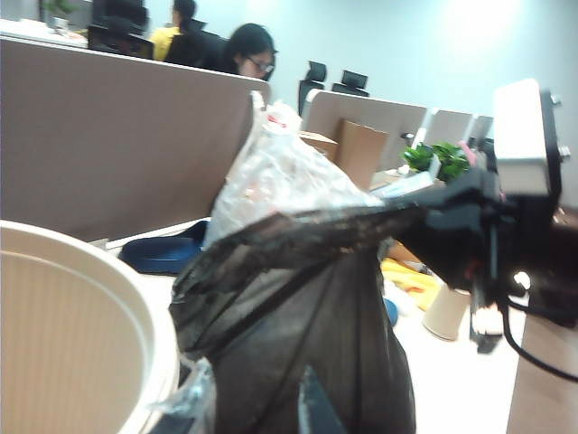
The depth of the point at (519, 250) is 25.5cm.
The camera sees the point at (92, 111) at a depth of 60.9cm.
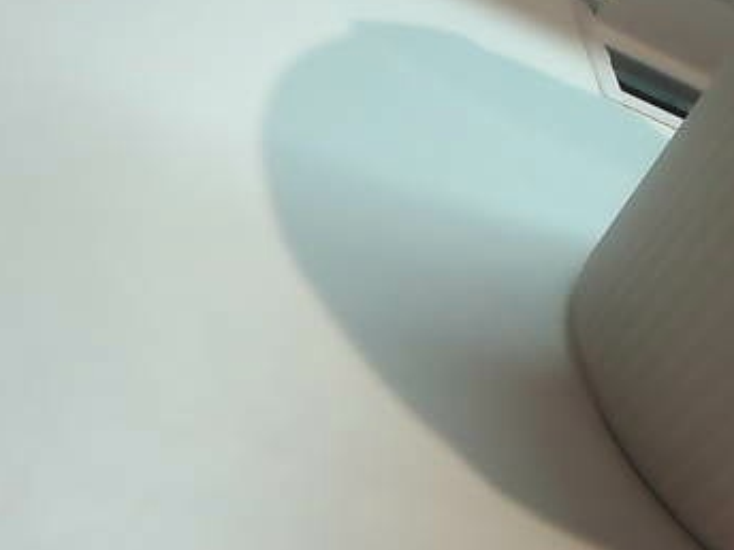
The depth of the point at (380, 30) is 45.7cm.
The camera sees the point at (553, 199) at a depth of 41.9cm.
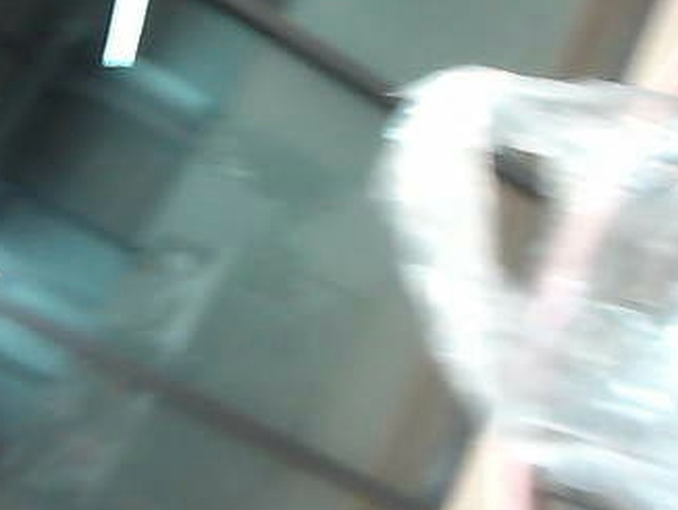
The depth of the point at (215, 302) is 277.2cm.
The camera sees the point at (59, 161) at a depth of 279.8cm.
